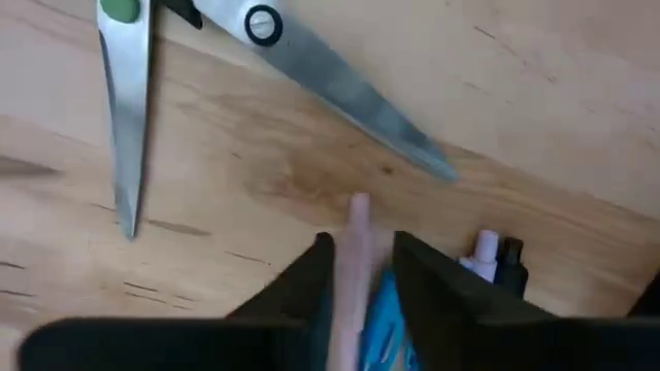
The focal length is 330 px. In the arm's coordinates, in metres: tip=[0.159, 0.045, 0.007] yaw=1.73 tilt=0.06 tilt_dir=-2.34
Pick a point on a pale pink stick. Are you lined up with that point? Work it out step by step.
Pale pink stick: at (358, 221)
Going straight down, the gripper lands at: (362, 226)
Offset right in the image ~ -0.002 m
Offset up in the image ~ 0.001 m
Image right, in the arm's axes = (cos(yaw), sin(yaw)) = (cos(1.73), sin(1.73)) = (-0.159, 0.987)
Image up, in the arm's axes = (-sin(yaw), cos(yaw)) = (-0.987, -0.159)
Move = offset right * image right + offset up * image up = -0.002 * (-0.159, 0.987) + 0.001 * (-0.987, -0.159) = (-0.001, -0.002) m
New position = tip + move = (0.159, 0.045) + (-0.001, -0.002) = (0.158, 0.043) m
Length of the move = sqrt((-0.001)**2 + (-0.002)**2) = 0.002 m
Lined up (within 0.02 m)? 0.002 < 0.02, so yes
